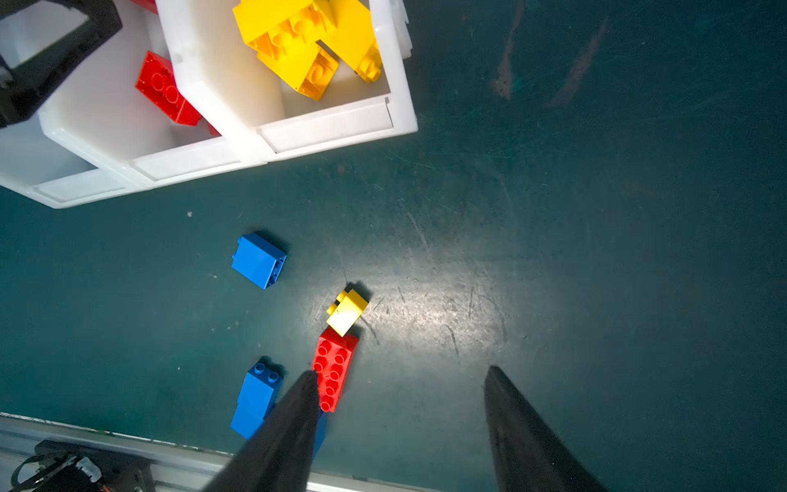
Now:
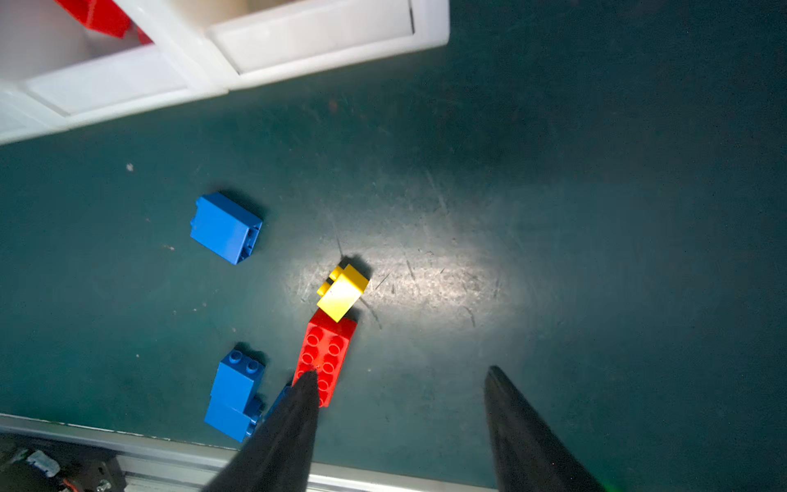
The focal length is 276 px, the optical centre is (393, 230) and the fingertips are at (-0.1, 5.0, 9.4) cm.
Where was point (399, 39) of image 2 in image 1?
[384, 130]
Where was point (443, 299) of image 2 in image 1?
[428, 318]
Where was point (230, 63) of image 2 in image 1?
[270, 147]
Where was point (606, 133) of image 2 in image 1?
[542, 186]
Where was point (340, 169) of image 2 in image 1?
[345, 215]
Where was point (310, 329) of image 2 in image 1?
[320, 342]
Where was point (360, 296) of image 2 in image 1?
[360, 314]
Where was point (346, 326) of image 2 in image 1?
[349, 341]
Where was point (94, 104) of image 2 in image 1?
[176, 173]
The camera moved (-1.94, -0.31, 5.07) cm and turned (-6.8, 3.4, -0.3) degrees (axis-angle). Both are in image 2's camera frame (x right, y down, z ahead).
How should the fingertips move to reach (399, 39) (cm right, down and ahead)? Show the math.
Same point in image 1: (384, 130)
Lens distortion: small
Without the rotation = (384, 130) rotated by (6.8, -3.4, 0.3) degrees = (367, 91)
Disparity in y = 91 - 39 = 52 px
Pixels from centre = 91 - 230 = -139 px
Depth = (focal length * move down - pixels from centre * move ahead) / disparity = (276 * (-0.31) - (-139) * 5.07) / 52 = (-85.56 - (-704.73)) / 52 = 619.17 / 52 = 11.9 cm
Right of the camera ≈ 0.2 cm
Down from the camera ≈ -7.7 cm
From the fingertips = (right, down, depth) - fingertips = (0.2, -7.7, 11.9) - (-0.1, 5.0, 9.4) = (0.3, -12.7, 2.5) cm
Between the fingers? no
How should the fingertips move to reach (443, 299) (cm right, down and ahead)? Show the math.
Same point in image 1: (428, 318)
Lens distortion: small
Without the rotation = (428, 318) rotated by (6.8, -3.4, 0.3) degrees = (410, 283)
Disparity in x = 410 - 443 = -33 px
Pixels from centre = 410 - 393 = 17 px
Depth = (focal length * move right - pixels from centre * move ahead) / disparity = (276 * (-1.94) - 17 * 5.07) / (-33) = (-535.44 - 86.19) / (-33) = -621.63 / (-33) = 18.8 cm
Right of the camera ≈ 3.4 cm
Down from the camera ≈ 4.4 cm
From the fingertips = (right, down, depth) - fingertips = (3.4, 4.4, 18.8) - (-0.1, 5.0, 9.4) = (3.5, -0.6, 9.4) cm
Between the fingers? no
